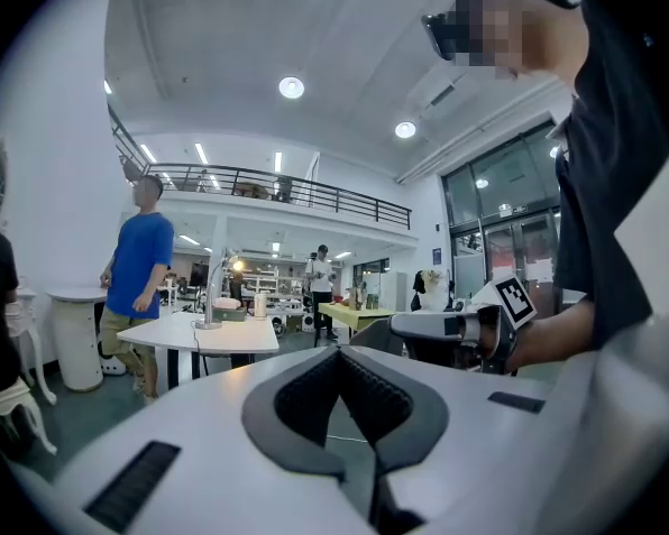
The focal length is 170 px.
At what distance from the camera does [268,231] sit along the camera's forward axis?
13.550 feet

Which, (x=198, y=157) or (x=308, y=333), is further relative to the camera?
(x=198, y=157)

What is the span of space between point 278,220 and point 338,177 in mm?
2174

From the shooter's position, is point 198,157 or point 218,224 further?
point 198,157

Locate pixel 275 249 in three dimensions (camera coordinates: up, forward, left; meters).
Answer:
(0.565, 5.182, 1.859)

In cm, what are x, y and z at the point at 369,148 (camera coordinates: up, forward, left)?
(366.9, 452.2, -107.6)

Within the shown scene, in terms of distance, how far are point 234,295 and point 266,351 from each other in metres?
1.841

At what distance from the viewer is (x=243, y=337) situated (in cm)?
70.7

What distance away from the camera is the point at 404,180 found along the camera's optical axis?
4.878 meters

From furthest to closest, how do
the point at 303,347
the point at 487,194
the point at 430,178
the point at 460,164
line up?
the point at 430,178 → the point at 460,164 → the point at 487,194 → the point at 303,347

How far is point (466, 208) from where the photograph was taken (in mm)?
3566

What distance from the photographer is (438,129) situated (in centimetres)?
327.5

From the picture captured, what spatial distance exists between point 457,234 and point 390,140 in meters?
3.370

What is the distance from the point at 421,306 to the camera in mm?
4298

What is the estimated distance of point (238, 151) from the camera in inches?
183.46

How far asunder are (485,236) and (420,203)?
2.184 meters

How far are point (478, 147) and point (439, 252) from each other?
9.371 feet

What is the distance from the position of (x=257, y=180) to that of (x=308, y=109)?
2317 mm

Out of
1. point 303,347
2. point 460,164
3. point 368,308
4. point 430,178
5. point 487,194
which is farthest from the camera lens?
point 430,178

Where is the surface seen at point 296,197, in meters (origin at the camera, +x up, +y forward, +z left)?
(1.679, 3.870, 0.909)

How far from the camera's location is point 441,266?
12.953ft

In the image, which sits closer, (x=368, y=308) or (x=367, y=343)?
(x=367, y=343)

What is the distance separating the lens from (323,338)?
119.83 inches
